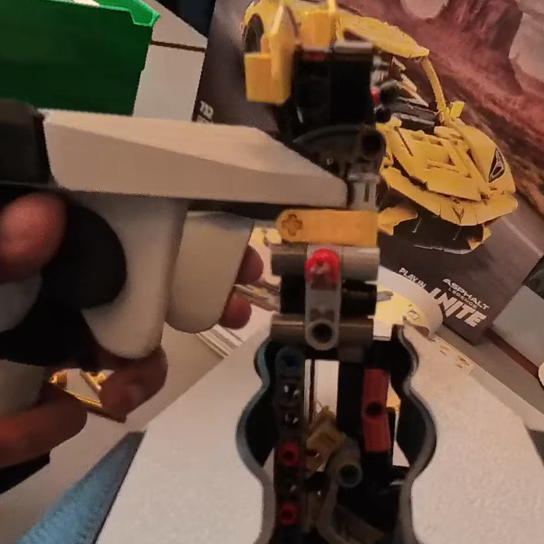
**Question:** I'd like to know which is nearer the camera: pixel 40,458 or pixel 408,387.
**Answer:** pixel 408,387

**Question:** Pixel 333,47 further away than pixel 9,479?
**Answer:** nope

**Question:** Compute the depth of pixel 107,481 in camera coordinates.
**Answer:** about 82 mm

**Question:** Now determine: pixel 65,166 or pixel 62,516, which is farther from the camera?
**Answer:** pixel 65,166

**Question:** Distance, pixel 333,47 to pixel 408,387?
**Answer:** about 72 mm

